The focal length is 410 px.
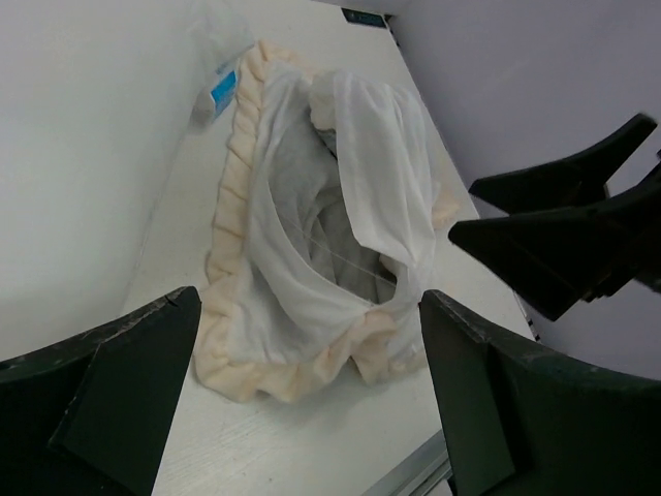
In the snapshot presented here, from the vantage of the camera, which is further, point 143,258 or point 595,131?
point 595,131

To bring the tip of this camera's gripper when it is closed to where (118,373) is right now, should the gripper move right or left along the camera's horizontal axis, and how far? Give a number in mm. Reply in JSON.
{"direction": "left", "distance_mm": 43}

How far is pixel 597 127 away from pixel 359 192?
0.425m

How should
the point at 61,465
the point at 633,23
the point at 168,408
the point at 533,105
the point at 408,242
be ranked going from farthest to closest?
the point at 533,105 → the point at 633,23 → the point at 408,242 → the point at 168,408 → the point at 61,465

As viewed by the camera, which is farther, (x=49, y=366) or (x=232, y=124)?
(x=232, y=124)

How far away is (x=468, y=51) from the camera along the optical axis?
0.737m

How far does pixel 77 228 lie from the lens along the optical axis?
230 millimetres

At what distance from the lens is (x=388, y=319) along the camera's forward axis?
1.297ft

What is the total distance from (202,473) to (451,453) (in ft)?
1.075

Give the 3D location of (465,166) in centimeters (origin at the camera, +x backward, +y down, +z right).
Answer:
(-79.9, -16.8, 28.2)

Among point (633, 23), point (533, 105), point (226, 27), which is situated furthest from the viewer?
point (533, 105)

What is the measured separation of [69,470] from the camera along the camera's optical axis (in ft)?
0.256

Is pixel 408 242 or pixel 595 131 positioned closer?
pixel 408 242

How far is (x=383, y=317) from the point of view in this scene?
39.4cm

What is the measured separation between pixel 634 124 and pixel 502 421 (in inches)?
11.05

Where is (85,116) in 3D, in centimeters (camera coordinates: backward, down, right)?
(-24.7, -8.3, -14.6)

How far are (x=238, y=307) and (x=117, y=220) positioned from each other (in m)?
0.189

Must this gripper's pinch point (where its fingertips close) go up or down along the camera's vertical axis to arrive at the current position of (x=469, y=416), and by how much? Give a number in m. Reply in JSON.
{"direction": "down", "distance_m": 0.024}

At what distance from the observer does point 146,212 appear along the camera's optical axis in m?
0.296

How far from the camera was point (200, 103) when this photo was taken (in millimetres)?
437

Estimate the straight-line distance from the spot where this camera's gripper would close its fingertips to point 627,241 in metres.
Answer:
0.172

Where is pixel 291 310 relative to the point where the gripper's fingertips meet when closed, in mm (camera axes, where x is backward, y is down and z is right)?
(-263, 43, -26)

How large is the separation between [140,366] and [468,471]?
88mm

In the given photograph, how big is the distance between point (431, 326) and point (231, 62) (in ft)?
1.303

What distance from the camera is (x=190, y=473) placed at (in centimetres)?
36.3

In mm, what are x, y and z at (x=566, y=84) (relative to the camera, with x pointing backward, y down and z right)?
(-636, -266, 387)

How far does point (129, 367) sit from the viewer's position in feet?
0.326
